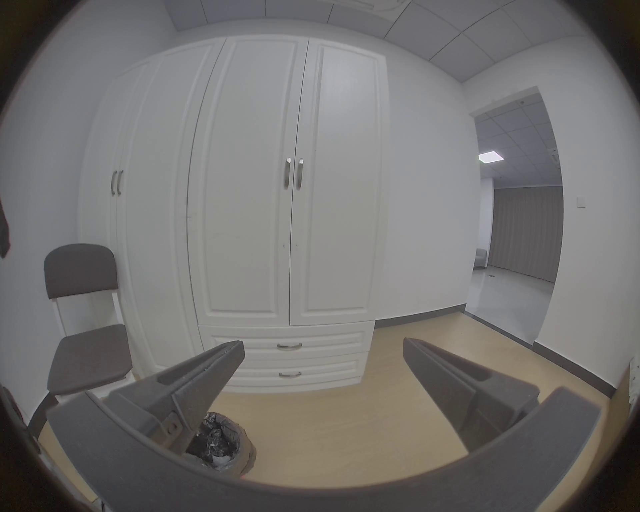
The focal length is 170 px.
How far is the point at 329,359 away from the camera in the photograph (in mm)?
764

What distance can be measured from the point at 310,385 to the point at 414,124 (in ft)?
6.804

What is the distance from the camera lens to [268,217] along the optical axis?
59.8 cm

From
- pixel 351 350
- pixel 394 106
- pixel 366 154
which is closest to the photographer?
pixel 366 154

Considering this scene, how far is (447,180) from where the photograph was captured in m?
1.340

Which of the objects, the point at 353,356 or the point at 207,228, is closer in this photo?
the point at 207,228

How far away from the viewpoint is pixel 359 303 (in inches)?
29.03

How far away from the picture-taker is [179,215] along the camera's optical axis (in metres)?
0.525

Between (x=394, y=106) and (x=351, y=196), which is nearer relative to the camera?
(x=351, y=196)

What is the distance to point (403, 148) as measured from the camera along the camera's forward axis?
1199 mm

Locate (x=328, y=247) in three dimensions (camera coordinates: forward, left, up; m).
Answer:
(0.663, -0.034, 0.036)

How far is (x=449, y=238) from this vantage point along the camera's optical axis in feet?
4.783

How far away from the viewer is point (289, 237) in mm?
627

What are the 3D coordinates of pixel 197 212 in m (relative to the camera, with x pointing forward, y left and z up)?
(0.539, 0.450, 0.162)

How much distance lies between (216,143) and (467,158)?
226.3cm

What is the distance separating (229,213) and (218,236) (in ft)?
0.307

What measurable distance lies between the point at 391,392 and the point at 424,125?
6.830 ft

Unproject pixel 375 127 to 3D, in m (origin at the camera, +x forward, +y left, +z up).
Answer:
(0.601, -0.234, 0.542)

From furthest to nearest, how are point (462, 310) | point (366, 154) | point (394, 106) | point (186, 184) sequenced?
point (462, 310)
point (394, 106)
point (366, 154)
point (186, 184)

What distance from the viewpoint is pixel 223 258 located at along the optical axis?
591mm

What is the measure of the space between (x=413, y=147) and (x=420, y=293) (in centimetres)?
131.5

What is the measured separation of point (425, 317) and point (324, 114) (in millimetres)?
1884

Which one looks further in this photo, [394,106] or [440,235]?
[440,235]
